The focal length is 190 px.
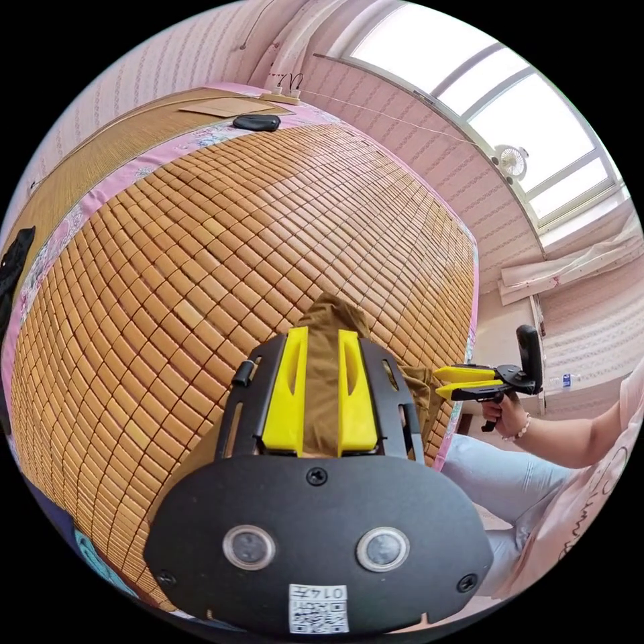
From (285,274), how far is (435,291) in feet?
1.197

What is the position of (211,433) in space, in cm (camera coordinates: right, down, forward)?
(-13.6, 12.8, 18.3)

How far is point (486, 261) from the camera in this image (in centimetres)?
126.7

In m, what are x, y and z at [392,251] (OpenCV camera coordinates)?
(0.155, -0.172, 0.393)

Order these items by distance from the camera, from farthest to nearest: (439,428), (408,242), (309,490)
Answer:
(408,242) > (439,428) > (309,490)

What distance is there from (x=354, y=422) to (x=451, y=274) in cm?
59.4

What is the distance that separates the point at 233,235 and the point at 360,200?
1.076 feet

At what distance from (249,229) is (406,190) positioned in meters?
0.623

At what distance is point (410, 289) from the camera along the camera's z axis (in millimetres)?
379

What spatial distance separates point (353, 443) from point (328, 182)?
510mm

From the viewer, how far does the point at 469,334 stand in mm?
442

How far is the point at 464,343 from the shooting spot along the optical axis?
421mm

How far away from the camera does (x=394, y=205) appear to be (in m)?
0.475

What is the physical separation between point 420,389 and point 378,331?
0.131 metres

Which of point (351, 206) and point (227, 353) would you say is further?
point (351, 206)

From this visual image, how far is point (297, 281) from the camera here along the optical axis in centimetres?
28.2

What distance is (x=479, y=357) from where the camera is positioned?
121.0 centimetres

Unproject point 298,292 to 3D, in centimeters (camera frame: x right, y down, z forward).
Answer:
(-3.9, -5.2, 27.8)

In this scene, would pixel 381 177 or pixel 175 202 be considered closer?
pixel 175 202

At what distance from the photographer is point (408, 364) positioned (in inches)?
12.69

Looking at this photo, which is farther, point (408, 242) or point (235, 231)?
point (408, 242)

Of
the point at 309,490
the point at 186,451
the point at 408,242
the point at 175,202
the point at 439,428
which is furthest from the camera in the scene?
the point at 408,242

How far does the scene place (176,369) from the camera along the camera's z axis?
186 millimetres
